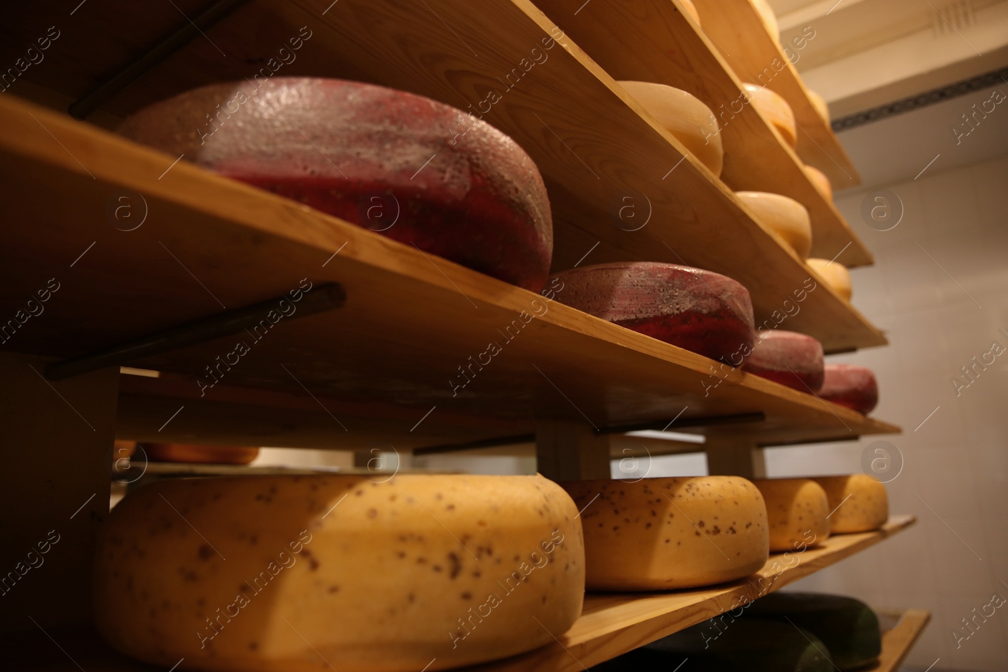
narrower than 3 centimeters, the metal rod at pixel x=199, y=332? Answer yes or no.
Answer:
yes
What's the physical length of the red wax cheese wheel at pixel x=371, y=165? Answer in centimeters. Digits only.
Answer:
30
